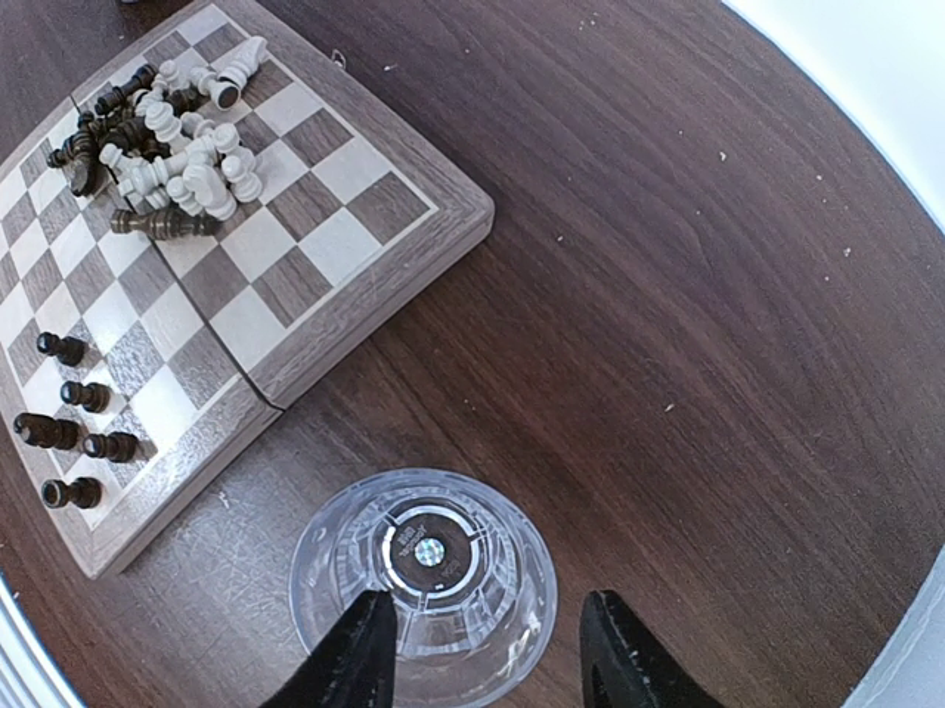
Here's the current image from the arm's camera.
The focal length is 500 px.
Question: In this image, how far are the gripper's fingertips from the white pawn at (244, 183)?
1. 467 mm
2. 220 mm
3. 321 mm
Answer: 2. 220 mm

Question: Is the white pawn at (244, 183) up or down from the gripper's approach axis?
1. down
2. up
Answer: 2. up

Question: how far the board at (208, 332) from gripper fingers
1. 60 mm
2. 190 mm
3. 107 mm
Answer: 2. 190 mm

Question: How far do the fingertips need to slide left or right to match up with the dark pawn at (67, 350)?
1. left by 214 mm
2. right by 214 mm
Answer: 1. left by 214 mm

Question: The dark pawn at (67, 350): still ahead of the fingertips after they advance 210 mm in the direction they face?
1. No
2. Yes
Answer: 1. No

